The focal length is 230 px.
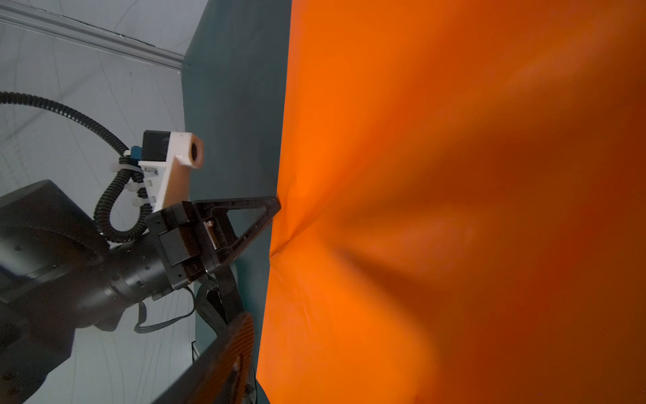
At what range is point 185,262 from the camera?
197 millimetres

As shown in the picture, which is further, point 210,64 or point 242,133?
point 210,64

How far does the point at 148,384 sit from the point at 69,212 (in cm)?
61.5

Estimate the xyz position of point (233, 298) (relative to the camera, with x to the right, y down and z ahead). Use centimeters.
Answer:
(-15.0, 15.2, 36.1)

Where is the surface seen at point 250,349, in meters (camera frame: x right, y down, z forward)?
(-0.029, 0.055, 0.086)

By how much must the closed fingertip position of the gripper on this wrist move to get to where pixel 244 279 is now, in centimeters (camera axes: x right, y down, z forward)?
(-12.8, 7.0, 25.7)

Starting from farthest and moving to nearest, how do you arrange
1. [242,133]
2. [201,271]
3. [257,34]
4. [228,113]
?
[228,113] → [242,133] → [257,34] → [201,271]

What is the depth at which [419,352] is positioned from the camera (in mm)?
83

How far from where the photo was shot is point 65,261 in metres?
0.191

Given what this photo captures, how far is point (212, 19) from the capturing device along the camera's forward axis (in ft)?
1.323

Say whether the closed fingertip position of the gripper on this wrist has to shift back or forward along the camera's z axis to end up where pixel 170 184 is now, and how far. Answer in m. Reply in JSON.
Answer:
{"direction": "forward", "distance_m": 0.132}

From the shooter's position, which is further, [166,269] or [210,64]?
[210,64]

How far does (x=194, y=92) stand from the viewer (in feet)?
1.696

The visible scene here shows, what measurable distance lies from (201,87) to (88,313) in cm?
41.2

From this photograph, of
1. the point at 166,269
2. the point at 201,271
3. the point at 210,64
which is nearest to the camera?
the point at 166,269

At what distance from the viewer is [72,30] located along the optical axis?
0.486m

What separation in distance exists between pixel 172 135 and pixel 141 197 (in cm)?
7.1

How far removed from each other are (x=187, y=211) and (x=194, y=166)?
0.061 meters

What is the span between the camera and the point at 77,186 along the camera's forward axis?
50.4cm

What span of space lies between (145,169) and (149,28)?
1.644 ft

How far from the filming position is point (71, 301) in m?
0.192

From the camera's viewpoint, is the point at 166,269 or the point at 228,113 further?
the point at 228,113

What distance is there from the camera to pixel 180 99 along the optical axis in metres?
0.633

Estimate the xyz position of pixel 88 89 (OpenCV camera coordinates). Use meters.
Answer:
(-0.547, -0.230, 0.516)

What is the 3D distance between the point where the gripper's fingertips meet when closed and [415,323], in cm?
6.5

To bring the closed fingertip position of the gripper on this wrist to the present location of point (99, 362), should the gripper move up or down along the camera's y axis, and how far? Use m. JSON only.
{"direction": "down", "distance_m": 0.298}

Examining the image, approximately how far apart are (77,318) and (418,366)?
279mm
